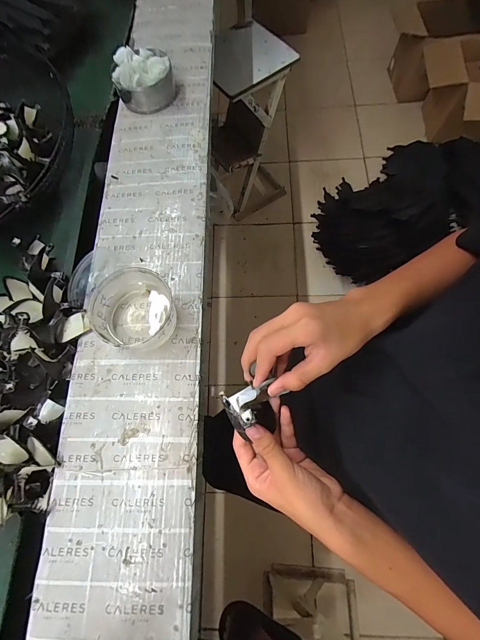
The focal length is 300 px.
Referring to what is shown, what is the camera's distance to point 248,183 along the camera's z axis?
57.74 inches

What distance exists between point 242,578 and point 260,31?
6.542ft

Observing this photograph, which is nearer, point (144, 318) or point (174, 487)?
point (174, 487)

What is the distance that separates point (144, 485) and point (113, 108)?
2.606ft

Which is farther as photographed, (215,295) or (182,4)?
(215,295)

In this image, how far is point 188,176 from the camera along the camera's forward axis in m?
0.576

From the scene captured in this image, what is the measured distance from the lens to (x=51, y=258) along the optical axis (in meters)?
0.556

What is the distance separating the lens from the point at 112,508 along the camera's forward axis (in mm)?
397

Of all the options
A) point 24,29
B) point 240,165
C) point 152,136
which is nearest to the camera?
point 152,136

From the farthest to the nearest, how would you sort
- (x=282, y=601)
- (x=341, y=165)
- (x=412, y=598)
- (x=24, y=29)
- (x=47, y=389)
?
(x=341, y=165)
(x=282, y=601)
(x=24, y=29)
(x=47, y=389)
(x=412, y=598)

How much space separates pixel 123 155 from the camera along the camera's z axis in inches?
23.85

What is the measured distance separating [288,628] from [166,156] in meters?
1.158

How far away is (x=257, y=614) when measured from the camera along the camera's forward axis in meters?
0.780

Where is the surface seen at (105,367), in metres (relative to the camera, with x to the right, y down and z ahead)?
(-0.206, 0.073, 0.462)

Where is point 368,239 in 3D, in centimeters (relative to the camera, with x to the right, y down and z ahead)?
(54.8, -34.5, 128.5)

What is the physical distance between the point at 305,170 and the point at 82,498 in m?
1.771

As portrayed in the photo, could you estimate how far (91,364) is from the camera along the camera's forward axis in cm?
46.5

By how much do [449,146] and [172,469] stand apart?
1.892 m

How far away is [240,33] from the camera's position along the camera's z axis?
1.165 m

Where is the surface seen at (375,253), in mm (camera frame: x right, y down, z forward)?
(575, -284, 1282)

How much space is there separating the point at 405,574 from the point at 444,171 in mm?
1717

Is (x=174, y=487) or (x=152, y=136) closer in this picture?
(x=174, y=487)

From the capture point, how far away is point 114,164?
0.597 metres
